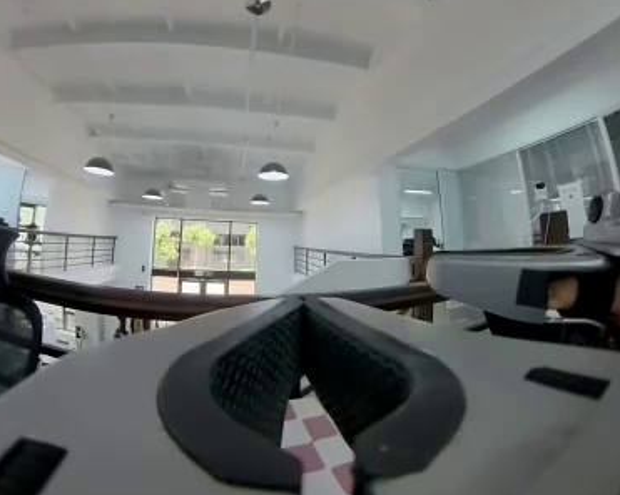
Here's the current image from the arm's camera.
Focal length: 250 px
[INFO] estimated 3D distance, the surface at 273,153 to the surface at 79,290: 5.71 meters
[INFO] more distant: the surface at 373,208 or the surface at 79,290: The surface at 373,208
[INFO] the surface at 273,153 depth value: 5.76 meters
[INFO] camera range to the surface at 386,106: 2.81 meters
